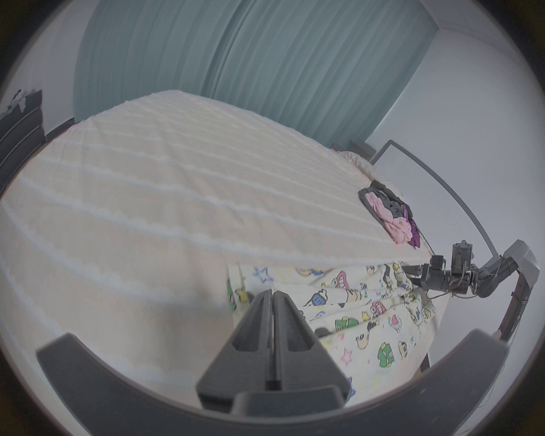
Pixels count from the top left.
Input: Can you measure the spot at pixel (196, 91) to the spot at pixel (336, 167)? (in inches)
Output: 48.7in.
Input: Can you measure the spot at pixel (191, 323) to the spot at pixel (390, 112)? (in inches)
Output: 88.3in.
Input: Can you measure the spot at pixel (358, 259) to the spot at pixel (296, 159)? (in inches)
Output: 16.4in.
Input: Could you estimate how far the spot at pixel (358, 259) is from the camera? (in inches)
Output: 11.6in.
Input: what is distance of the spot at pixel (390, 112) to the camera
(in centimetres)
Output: 117.9cm.
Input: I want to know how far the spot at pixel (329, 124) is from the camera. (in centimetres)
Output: 129.0cm.
